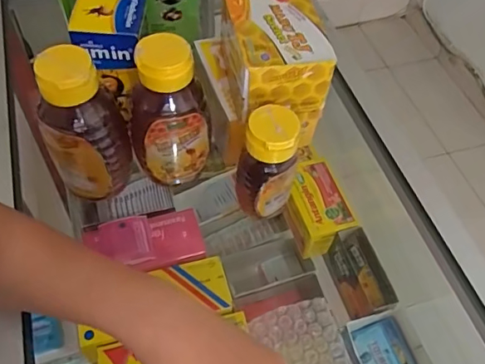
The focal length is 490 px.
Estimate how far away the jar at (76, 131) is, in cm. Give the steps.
Opposite edges: (44, 49), (116, 193)
Actual size ≈ 12.1 cm
Apparent size = sqrt((116 - 44)^2 + (193 - 49)^2) = 161 px
Distance = focal length * actual size / apparent size = 490 * 12.1 / 161 = 36.8 cm
